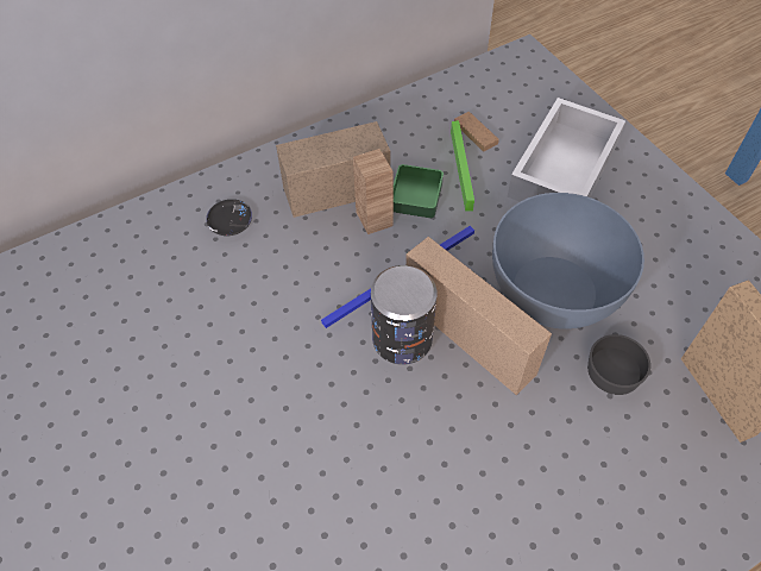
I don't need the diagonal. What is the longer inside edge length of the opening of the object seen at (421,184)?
7 cm
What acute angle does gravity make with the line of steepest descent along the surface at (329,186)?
0°
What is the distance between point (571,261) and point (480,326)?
21 cm
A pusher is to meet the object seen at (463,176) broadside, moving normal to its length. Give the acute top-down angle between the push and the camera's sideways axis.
4°
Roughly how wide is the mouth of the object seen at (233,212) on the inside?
6 cm
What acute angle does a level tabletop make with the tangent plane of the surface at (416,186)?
0°
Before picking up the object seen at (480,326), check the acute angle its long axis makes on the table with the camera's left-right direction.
46°
